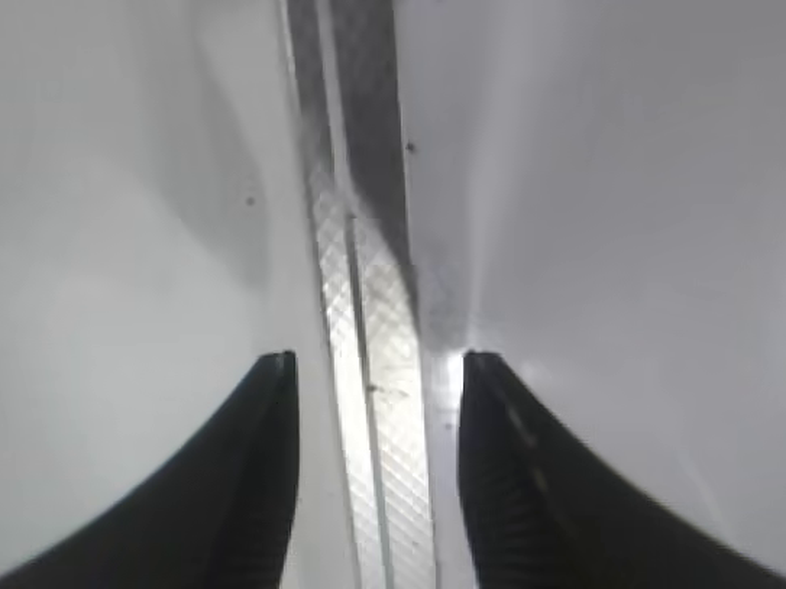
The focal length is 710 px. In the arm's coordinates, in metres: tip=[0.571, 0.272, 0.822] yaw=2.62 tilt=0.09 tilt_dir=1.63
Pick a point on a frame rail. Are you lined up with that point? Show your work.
Frame rail: pixel (366, 258)
Where the gripper would land: (374, 341)
Gap right in the image ≈ -0.002 m
Gap up in the image ≈ 0.019 m
Image right, in the arm's axes = (cos(yaw), sin(yaw)) = (cos(2.62), sin(2.62)) = (-0.867, 0.498)
Image up, in the arm's axes = (-sin(yaw), cos(yaw)) = (-0.498, -0.867)
Move = gap right × image right + gap up × image up = -0.002 × (-0.867, 0.498) + 0.019 × (-0.498, -0.867) = (-0.008, -0.017) m
New position = tip + move = (0.571, 0.272) + (-0.008, -0.017) = (0.563, 0.255) m
Distance to move = √((-0.008)² + (-0.017)²) = 0.019 m
Lined up (within 0.02 m)? 0.019 < 0.02, so yes
